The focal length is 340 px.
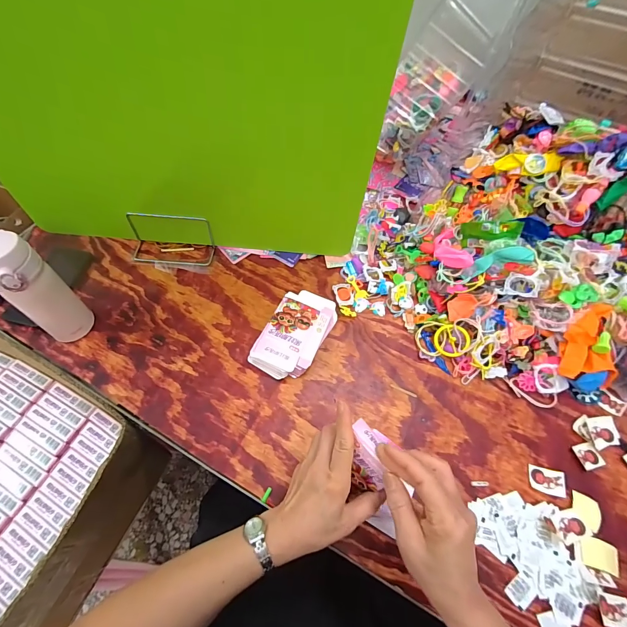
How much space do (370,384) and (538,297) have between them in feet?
0.906

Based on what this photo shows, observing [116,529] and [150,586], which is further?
[116,529]

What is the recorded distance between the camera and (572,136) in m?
0.557

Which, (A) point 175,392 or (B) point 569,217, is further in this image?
(B) point 569,217

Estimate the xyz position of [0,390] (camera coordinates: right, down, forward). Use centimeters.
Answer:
(-53.0, 13.1, 52.1)

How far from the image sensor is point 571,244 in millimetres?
545

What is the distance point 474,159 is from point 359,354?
1.313 feet

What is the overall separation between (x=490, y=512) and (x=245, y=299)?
0.458 m

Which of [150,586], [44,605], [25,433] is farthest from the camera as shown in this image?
[25,433]

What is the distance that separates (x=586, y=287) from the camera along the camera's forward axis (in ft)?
1.709

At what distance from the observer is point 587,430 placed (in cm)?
51.5

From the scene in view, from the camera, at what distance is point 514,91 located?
0.625 m

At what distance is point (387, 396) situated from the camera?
0.517m

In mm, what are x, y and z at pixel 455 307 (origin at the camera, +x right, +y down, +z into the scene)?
(219, -10, 558)

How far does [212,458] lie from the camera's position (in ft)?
1.476

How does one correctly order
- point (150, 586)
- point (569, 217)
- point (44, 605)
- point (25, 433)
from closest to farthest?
point (150, 586) < point (44, 605) < point (25, 433) < point (569, 217)

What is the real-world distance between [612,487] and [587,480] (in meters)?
0.030

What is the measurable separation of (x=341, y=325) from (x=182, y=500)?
78.4cm

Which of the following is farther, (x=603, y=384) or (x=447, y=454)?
(x=603, y=384)

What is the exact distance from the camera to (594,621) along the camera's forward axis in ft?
1.327

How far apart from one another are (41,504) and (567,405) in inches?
30.55

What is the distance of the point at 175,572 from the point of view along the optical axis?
1.009ft

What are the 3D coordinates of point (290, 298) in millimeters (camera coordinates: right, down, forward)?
(-42, -26, 565)
